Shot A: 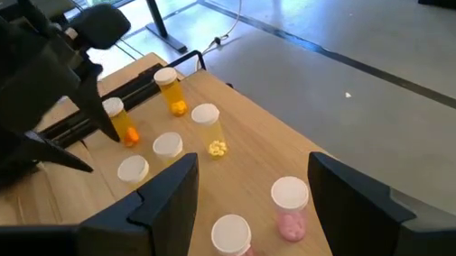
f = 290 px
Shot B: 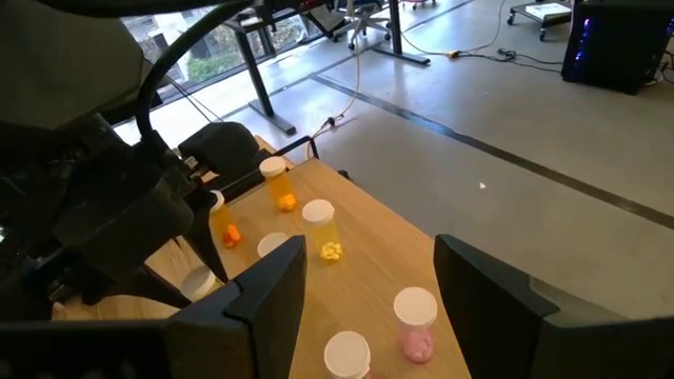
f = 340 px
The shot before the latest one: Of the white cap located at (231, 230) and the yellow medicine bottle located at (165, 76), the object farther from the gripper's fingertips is the yellow medicine bottle.
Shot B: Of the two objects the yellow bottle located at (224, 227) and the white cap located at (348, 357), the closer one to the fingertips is the white cap.
